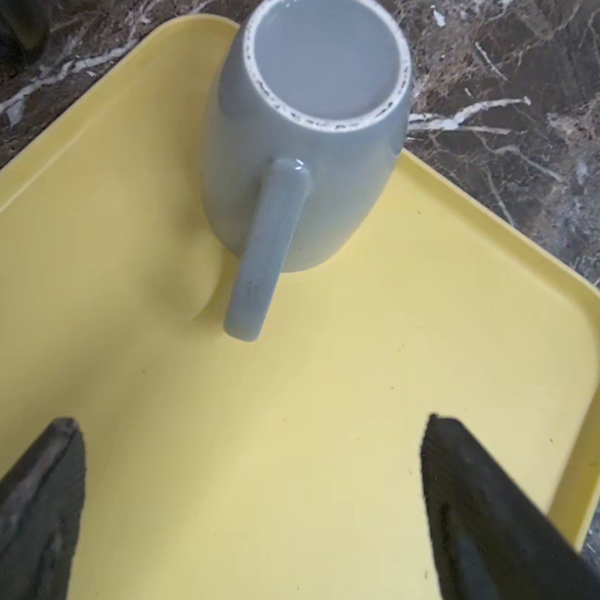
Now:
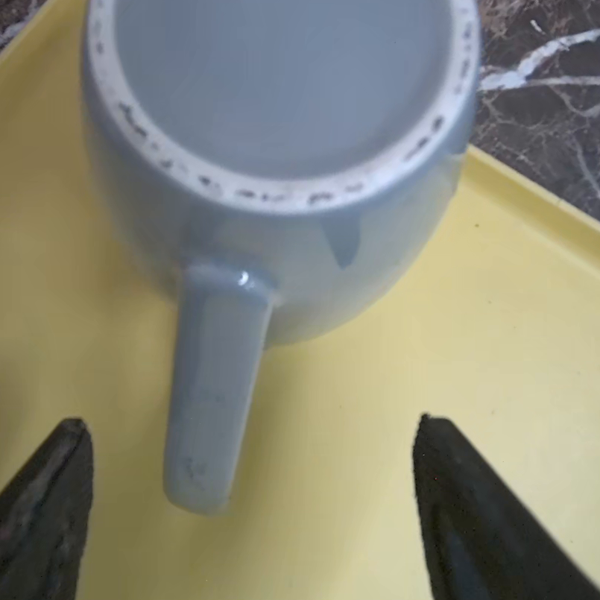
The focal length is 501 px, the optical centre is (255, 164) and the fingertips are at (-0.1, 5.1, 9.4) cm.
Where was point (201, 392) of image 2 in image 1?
[262, 235]
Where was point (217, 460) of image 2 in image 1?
[265, 287]
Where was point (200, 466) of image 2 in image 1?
[255, 287]
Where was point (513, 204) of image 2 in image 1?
[443, 200]
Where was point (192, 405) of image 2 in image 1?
[255, 243]
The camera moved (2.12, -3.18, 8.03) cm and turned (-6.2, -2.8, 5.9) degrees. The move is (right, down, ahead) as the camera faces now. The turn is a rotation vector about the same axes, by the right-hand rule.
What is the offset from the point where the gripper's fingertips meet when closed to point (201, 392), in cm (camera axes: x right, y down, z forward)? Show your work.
Same point in image 1: (262, 235)
Lens distortion: small
Corrected for the turn = (262, 235) rotated by (6.2, 2.8, -5.9) degrees = (291, 178)
Parallax in y = 178 − 392 = -214 px
Pixels from centre = 178 − 164 = 14 px
Depth = (focal length × move down − pixels from centre × move ahead) ÷ parallax = (501 × (-3.18) − 14 × 8.03) ÷ (-214) = (-1593.18 − 112.42) ÷ (-214) = -1705.6 ÷ (-214) = 8.0 cm
Right of the camera ≈ -0.9 cm
Down from the camera ≈ 3.4 cm
Offset = (right, down, depth) − fingertips = (-0.9, 3.4, 8.0) − (-0.1, 5.1, 9.4) = (-0.8, -1.7, -1.4) cm
Between the fingers? no
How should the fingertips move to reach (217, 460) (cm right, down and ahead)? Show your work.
Same point in image 1: (265, 287)
Lens distortion: small
Corrected for the turn = (265, 287) rotated by (6.2, 2.8, -5.9) degrees = (299, 228)
Parallax in y = 228 − 460 = -232 px
Pixels from centre = 228 − 164 = 64 px
Depth = (focal length × move down − pixels from centre × move ahead) ÷ parallax = (501 × (-3.18) − 64 × 8.03) ÷ (-232) = (-1593.18 − 513.92) ÷ (-232) = -2107.1 ÷ (-232) = 9.1 cm
Right of the camera ≈ -0.7 cm
Down from the camera ≈ 5.0 cm
Offset = (right, down, depth) − fingertips = (-0.7, 5.0, 9.1) − (-0.1, 5.1, 9.4) = (-0.6, -0.1, -0.3) cm
Between the fingers? yes
